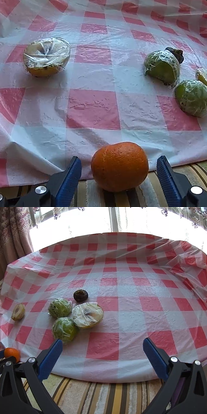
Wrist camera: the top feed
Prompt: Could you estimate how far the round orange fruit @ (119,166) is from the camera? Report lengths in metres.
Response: 0.103 metres.

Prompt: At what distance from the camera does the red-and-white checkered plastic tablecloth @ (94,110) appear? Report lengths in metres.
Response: 0.172 metres.

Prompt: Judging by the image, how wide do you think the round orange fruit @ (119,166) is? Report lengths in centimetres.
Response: 4.2 centimetres.

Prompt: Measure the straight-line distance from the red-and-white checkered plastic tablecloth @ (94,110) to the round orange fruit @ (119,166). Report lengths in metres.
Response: 0.086 metres.

